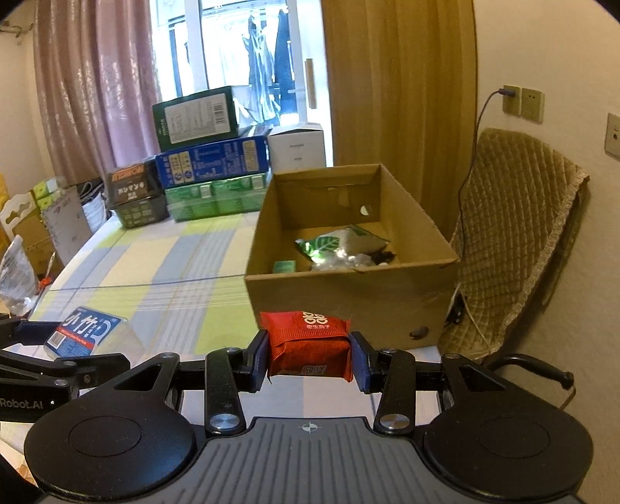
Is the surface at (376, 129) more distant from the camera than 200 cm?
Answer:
No
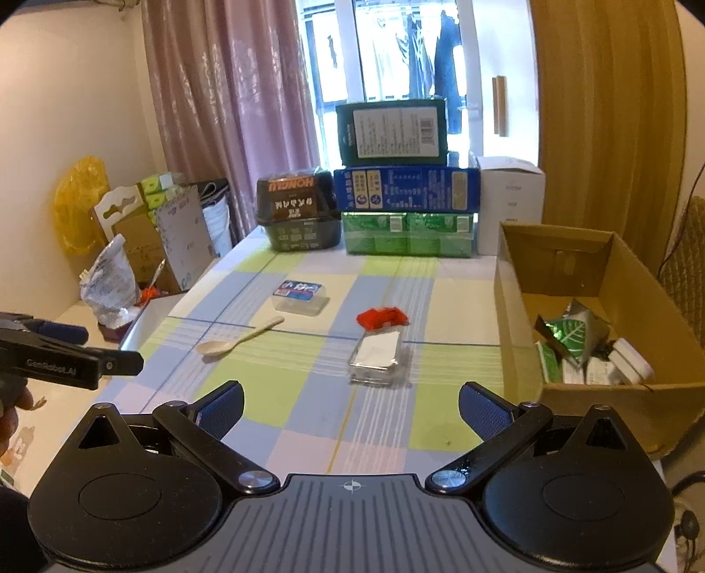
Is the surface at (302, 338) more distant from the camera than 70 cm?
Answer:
No
